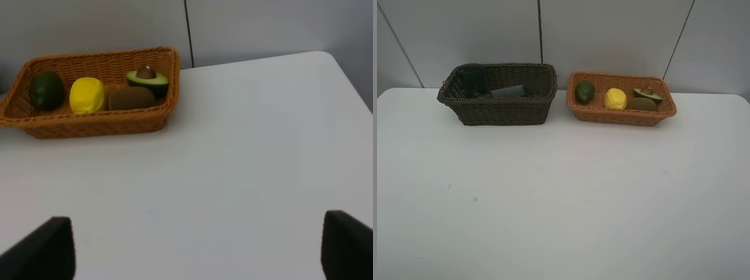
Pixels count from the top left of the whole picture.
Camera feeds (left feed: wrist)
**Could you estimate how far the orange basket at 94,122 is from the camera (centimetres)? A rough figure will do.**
57 cm

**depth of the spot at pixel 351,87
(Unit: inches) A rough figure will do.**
25 in

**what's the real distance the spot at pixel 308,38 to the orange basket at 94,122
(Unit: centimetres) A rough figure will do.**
46 cm

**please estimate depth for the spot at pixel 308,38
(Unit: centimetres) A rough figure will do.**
72 cm

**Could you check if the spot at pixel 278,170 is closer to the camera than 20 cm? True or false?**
False

